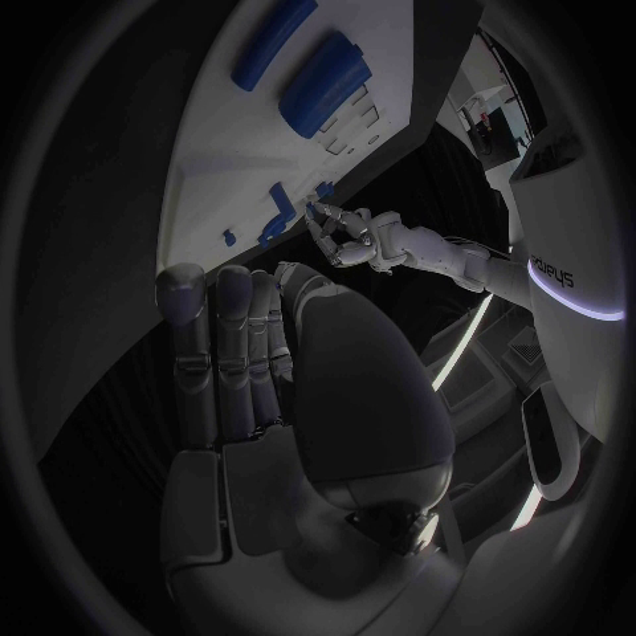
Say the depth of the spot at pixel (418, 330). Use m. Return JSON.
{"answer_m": 1.234}
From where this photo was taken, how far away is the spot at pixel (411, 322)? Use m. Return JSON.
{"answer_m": 1.199}
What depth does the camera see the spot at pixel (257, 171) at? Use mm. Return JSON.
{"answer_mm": 134}
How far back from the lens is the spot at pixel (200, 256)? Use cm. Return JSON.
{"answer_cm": 18.2}
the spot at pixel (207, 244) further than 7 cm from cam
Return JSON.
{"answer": true}
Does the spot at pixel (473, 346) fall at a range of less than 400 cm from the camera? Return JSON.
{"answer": true}
